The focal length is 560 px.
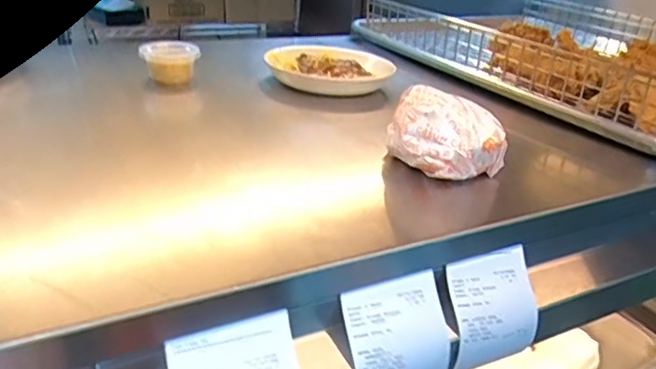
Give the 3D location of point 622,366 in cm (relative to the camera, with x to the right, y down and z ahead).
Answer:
(40.2, 24.9, 76.7)

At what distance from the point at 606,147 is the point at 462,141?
0.248 metres

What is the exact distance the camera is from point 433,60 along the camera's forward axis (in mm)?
838

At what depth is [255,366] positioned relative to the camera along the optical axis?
1.152 feet

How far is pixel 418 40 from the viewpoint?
2.974ft

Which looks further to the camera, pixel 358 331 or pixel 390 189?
pixel 390 189

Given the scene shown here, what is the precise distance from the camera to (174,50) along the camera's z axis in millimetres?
706

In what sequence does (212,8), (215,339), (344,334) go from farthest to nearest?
1. (212,8)
2. (344,334)
3. (215,339)

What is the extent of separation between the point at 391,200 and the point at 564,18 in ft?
2.662

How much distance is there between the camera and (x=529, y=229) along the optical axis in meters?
0.460

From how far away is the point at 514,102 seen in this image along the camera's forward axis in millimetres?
738

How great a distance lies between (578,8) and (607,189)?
0.550 metres

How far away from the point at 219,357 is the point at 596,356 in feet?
2.141

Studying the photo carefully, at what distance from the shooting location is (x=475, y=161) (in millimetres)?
478

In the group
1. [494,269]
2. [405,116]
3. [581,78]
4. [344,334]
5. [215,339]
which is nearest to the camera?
[215,339]

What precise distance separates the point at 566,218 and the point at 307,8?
1803 mm

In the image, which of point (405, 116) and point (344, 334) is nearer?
point (344, 334)

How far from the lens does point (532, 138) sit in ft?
2.283

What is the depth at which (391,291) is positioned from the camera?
40.2 centimetres

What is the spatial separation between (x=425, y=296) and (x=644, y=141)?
0.324m

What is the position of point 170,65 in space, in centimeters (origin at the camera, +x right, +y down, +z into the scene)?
(-19.3, -14.6, 69.0)

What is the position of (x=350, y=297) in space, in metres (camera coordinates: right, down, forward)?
(0.015, 0.078, 0.387)

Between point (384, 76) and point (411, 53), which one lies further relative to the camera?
point (411, 53)
